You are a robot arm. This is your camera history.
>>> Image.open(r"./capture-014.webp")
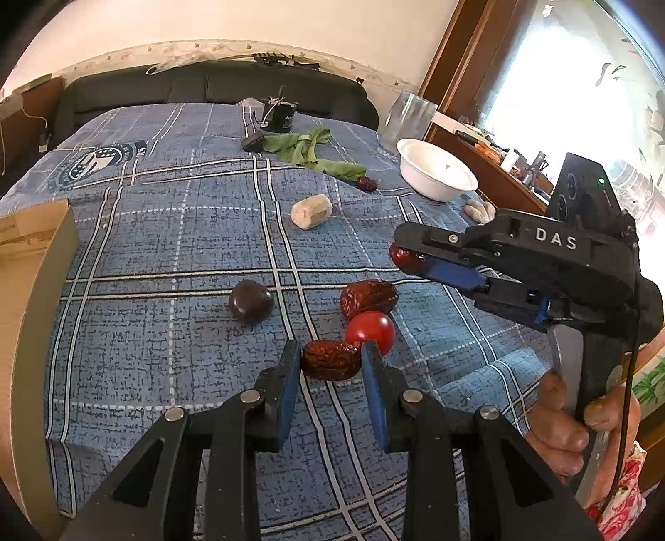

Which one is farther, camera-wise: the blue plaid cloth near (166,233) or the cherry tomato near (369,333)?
the blue plaid cloth
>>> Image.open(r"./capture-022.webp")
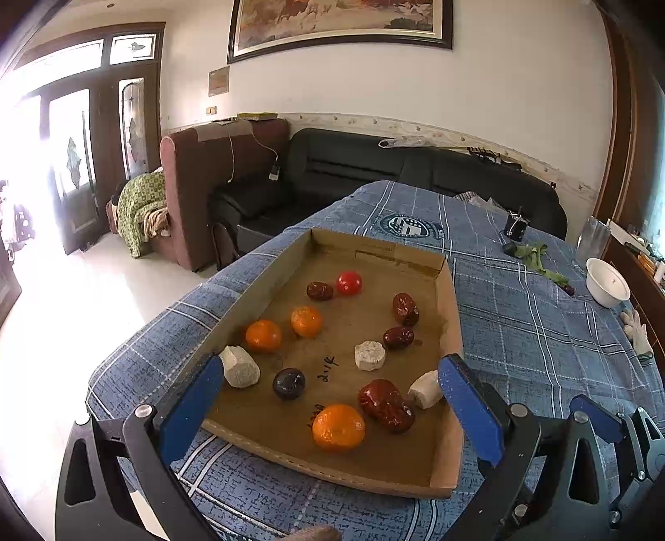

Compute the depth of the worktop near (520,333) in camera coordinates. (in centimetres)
about 26.8 centimetres
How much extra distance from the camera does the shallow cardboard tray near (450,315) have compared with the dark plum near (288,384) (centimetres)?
about 7.0 centimetres
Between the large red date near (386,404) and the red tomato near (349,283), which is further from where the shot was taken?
the red tomato
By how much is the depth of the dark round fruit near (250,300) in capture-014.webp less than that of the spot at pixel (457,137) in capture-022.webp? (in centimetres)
113.2 centimetres
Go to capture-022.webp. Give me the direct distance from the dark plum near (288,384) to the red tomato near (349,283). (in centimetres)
about 14.1 centimetres
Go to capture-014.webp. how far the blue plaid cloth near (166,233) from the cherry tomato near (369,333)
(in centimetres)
about 16.7 centimetres
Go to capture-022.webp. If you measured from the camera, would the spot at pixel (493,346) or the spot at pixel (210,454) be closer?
the spot at pixel (210,454)
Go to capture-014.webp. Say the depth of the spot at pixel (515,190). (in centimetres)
about 58.8 centimetres
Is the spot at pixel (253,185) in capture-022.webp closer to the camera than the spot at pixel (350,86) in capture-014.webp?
no
